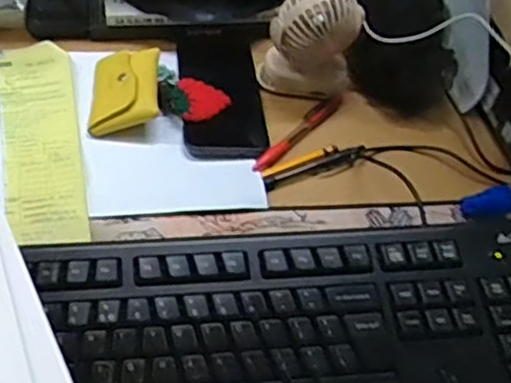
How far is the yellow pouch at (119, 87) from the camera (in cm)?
61.1
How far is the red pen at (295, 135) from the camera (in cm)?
60.5
